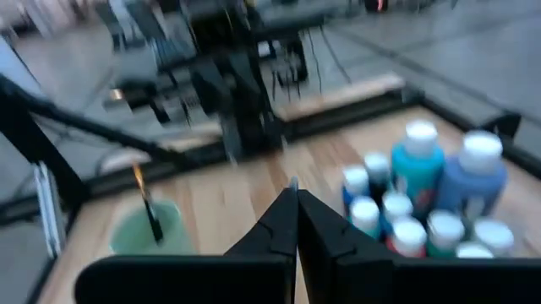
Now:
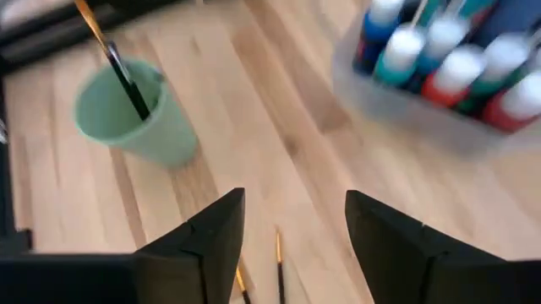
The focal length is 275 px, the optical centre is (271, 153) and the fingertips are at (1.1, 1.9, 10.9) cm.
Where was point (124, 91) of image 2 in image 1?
[149, 223]
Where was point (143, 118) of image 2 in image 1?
[157, 240]
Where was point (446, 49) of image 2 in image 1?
[395, 217]
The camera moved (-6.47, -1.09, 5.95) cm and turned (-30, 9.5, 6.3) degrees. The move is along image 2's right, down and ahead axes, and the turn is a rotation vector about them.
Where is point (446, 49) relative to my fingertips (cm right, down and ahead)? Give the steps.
Same point in image 1: (395, 217)
Lens distortion: small
Corrected for the turn = (395, 217) rotated by (30, -9.5, -6.3) degrees = (344, 59)
Disparity in x = 344 − 446 = -102 px
Pixels from centre = 344 − 271 = 73 px
Depth = (focal length × move right − pixels from centre × move ahead) ÷ disparity = (275 × (-6.47) − 73 × 5.95) ÷ (-102) = (-1779.25 − 434.35) ÷ (-102) = -2213.6 ÷ (-102) = 21.7 cm
Right of the camera ≈ 14.0 cm
Down from the camera ≈ -8.3 cm
Offset = (right, down, depth) − fingertips = (14.0, -8.3, 21.7) − (1.1, 1.9, 10.9) = (12.9, -10.2, 10.8) cm
Would closing now pinch that exact spot? no
